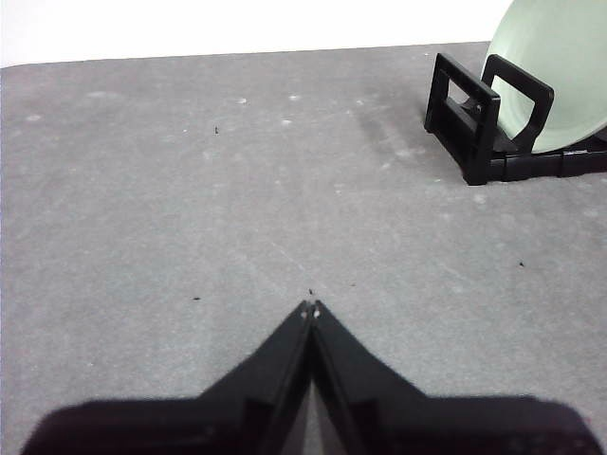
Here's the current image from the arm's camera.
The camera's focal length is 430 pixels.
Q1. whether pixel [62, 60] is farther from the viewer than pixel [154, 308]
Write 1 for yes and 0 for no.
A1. 1

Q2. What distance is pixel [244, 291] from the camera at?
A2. Depth: 27.4 centimetres.

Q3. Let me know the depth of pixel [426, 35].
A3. That's 69.8 centimetres.

